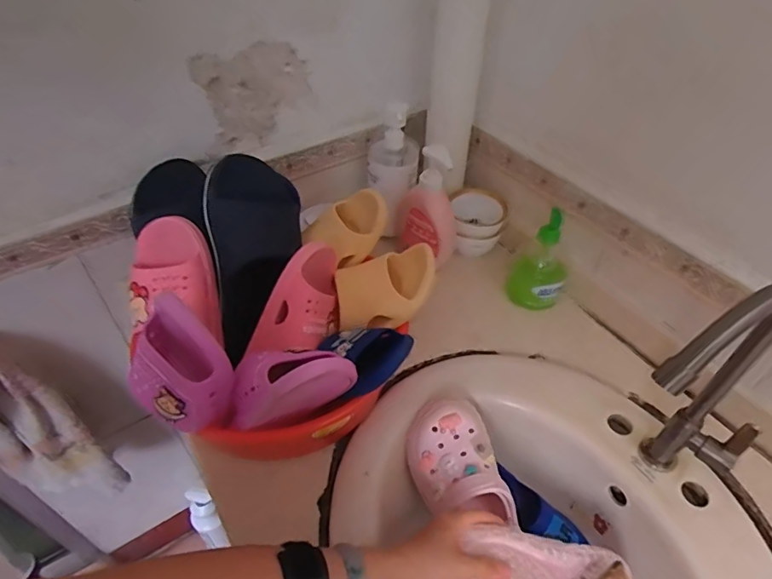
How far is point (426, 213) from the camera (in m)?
0.751
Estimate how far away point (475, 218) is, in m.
0.811
